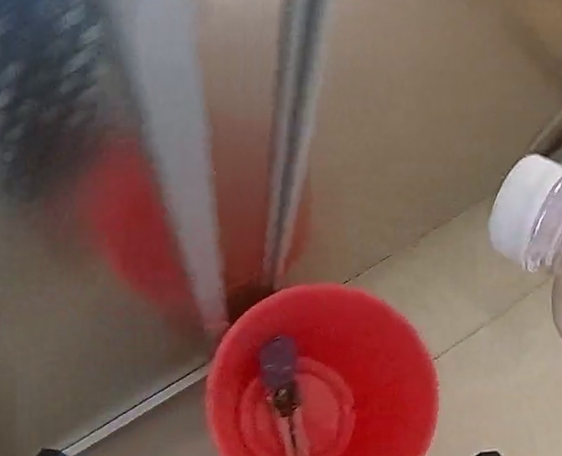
1. Do you think the point at x=462, y=371 or the point at x=118, y=398 is closer to the camera?
point at x=118, y=398
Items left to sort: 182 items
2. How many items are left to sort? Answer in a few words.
182 items
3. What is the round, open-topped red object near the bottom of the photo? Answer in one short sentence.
It is a red bin or bucket.
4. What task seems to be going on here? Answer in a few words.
Possibly throwing away a bottle
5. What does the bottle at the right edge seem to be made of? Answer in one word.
Plastic
